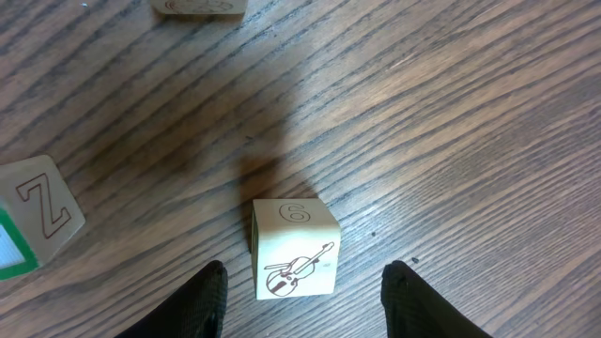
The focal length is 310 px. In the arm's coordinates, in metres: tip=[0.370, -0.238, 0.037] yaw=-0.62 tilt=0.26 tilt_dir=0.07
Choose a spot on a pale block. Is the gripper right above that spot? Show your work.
Pale block: at (295, 224)
Going straight down, the gripper lands at: (290, 252)
Gap right in the image ≈ 0.002 m
Gap up in the image ≈ 0.009 m
Image right, in the arm's axes = (cos(yaw), sin(yaw)) = (cos(-0.62), sin(-0.62)) = (0.814, -0.581)
Image up, in the arm's axes = (-sin(yaw), cos(yaw)) = (0.581, 0.814)
Move = gap right × image right + gap up × image up = 0.002 × (0.814, -0.581) + 0.009 × (0.581, 0.814) = (0.007, 0.006) m
New position = tip + move = (0.370, -0.238) + (0.007, 0.006) = (0.377, -0.232) m
Distance to move = √(0.007² + 0.006²) = 0.009 m
Lined up (within 0.02 m)? 0.009 < 0.02, so yes
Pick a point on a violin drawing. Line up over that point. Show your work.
Violin drawing: at (293, 271)
Going straight down, the gripper lands at: (290, 252)
Gap right in the image ≈ 0.001 m
Gap up in the image ≈ -0.009 m
Image right, in the arm's axes = (cos(yaw), sin(yaw)) = (cos(-0.62), sin(-0.62)) = (0.814, -0.581)
Image up, in the arm's axes = (-sin(yaw), cos(yaw)) = (0.581, 0.814)
Move = gap right × image right + gap up × image up = 0.001 × (0.814, -0.581) + (-0.009) × (0.581, 0.814) = (-0.004, -0.008) m
New position = tip + move = (0.370, -0.238) + (-0.004, -0.008) = (0.366, -0.246) m
Distance to move = √((-0.004)² + (-0.008)²) = 0.009 m
Lined up before the move (within 0.02 m)? 0.009 < 0.02, so yes
